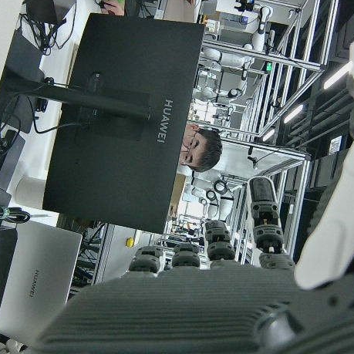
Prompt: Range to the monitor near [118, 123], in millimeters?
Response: 850

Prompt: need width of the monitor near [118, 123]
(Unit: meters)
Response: 0.307

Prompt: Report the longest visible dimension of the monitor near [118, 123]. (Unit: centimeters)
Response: 50.9

